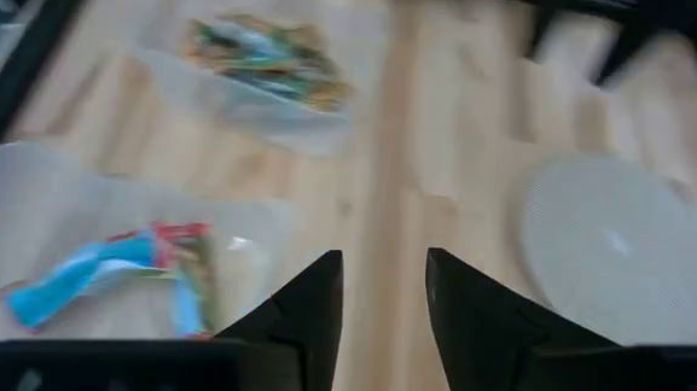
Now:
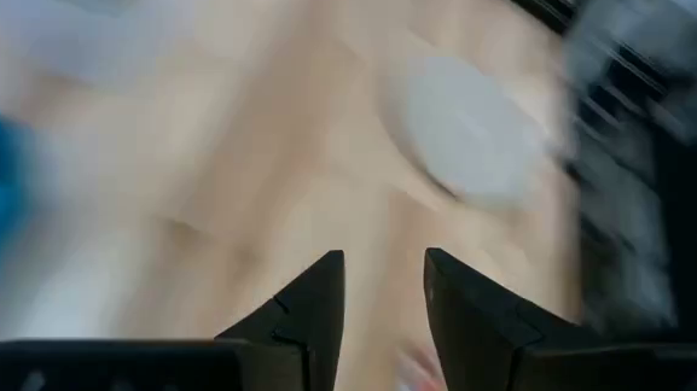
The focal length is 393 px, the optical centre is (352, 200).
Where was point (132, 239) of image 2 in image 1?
out of view
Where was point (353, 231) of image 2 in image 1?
out of view
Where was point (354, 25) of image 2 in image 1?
[442, 166]
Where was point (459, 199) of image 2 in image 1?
hidden
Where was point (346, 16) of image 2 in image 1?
[429, 157]
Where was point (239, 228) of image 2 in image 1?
out of view
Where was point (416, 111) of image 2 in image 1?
[546, 258]
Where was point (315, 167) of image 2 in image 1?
out of view
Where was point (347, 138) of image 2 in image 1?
hidden
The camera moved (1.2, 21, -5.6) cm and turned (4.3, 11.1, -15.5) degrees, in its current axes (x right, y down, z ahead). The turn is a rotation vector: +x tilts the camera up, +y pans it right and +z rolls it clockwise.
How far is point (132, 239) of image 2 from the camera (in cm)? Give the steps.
Match in image 1: out of view, so can't triangulate
Depth by eye ≈ 26.6 cm
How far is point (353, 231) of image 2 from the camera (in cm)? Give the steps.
Match in image 1: out of view, so can't triangulate
Depth by eye ≈ 34.3 cm
